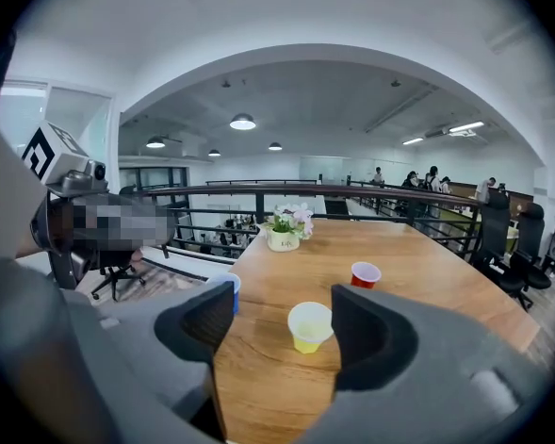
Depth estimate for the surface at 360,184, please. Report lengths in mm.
About 5320 mm
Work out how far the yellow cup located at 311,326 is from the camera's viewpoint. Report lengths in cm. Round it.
About 20 cm
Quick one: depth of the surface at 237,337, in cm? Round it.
About 24 cm
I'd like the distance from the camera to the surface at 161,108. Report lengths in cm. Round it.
About 257 cm
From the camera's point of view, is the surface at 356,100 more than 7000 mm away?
No
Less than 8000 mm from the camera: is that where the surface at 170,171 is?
Yes
